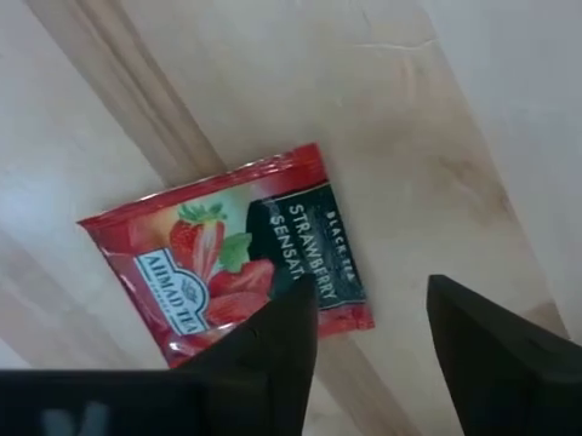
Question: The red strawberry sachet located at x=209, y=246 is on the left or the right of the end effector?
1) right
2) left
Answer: 2)

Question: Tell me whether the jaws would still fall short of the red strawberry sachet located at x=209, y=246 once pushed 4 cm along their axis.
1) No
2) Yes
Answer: 1)

